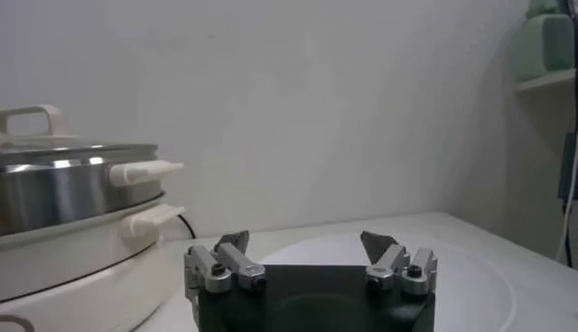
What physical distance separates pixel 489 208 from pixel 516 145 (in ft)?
0.547

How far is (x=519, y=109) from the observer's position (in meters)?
0.710

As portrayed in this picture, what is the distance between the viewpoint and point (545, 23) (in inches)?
25.13

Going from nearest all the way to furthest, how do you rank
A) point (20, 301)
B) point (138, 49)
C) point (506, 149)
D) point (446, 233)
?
1. point (20, 301)
2. point (446, 233)
3. point (138, 49)
4. point (506, 149)

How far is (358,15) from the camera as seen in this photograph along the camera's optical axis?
67.4 cm

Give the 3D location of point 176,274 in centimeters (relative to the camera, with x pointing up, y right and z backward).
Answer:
(-18.6, -20.0, -50.9)

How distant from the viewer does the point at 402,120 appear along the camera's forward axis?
0.701 metres

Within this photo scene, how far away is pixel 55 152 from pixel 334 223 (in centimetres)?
55.7

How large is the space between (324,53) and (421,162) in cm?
34.6

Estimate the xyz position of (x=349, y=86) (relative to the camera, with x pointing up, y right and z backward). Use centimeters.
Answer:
(18.9, 13.4, -68.8)

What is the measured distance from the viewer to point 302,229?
68.5 cm

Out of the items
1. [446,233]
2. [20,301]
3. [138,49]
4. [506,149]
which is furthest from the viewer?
[506,149]

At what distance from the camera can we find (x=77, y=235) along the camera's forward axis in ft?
0.935

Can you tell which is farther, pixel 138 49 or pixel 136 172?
pixel 138 49

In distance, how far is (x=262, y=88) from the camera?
68.1cm

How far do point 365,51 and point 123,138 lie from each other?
0.595 metres

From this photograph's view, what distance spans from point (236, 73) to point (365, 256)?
0.479 m

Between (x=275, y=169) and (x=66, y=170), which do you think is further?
(x=275, y=169)

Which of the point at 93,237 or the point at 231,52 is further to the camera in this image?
the point at 231,52

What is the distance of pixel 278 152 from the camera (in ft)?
2.284

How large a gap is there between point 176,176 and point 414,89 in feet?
1.954

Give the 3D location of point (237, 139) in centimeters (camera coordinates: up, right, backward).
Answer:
(6.5, -12.9, -69.0)

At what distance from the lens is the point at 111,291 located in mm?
308
